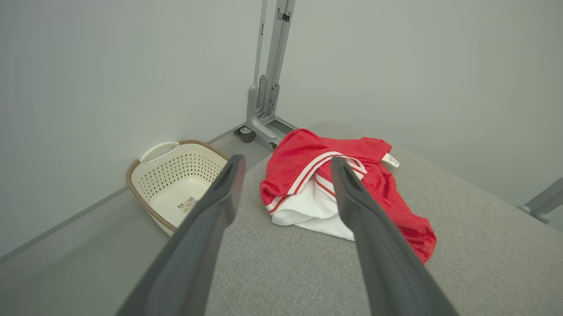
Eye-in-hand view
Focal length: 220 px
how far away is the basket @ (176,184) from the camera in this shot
646 mm.

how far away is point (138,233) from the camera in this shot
525 mm.

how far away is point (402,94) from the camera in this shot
653 mm.

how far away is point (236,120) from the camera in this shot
806 mm.

